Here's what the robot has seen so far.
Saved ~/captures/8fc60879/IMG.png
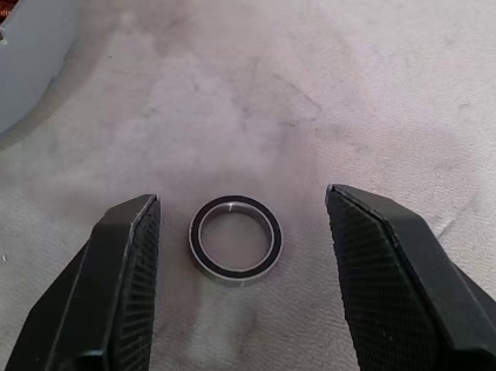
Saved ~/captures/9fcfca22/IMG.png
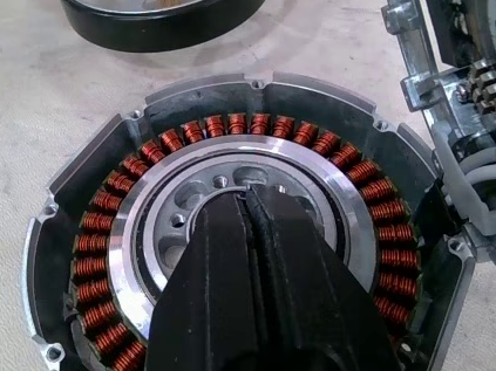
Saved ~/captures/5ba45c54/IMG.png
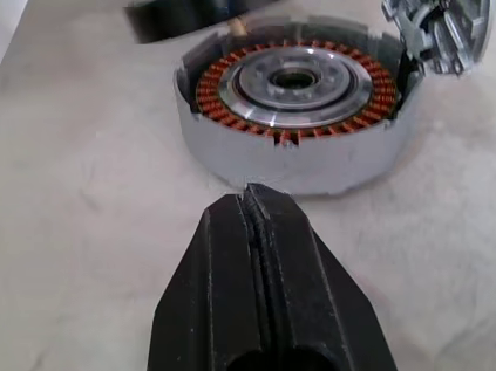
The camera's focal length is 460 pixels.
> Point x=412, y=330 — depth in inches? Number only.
5.2
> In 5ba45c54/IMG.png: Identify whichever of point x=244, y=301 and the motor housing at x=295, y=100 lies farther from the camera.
motor housing at x=295, y=100
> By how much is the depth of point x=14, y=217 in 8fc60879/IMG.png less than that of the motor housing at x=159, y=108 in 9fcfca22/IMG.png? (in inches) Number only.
1.0
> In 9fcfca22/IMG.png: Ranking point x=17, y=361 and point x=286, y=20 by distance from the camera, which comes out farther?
point x=286, y=20
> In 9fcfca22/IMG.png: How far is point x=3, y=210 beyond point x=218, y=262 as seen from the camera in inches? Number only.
3.0
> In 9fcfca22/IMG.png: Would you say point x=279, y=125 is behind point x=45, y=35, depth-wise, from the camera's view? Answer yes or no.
No
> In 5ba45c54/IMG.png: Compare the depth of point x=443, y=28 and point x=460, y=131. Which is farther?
point x=460, y=131
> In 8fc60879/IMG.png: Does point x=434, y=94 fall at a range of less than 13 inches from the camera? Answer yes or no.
Yes
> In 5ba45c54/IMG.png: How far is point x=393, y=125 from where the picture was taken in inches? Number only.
6.2
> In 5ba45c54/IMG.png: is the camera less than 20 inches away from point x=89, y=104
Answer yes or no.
Yes
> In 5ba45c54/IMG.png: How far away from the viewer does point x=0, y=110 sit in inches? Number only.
9.2
